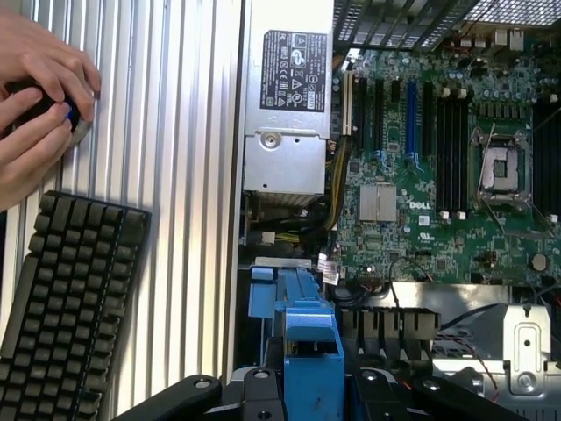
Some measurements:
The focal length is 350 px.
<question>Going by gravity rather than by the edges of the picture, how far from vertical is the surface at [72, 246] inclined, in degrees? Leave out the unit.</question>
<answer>89</answer>
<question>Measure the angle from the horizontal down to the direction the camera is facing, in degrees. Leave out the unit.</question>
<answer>86</answer>
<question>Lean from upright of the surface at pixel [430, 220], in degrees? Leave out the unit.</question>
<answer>86</answer>
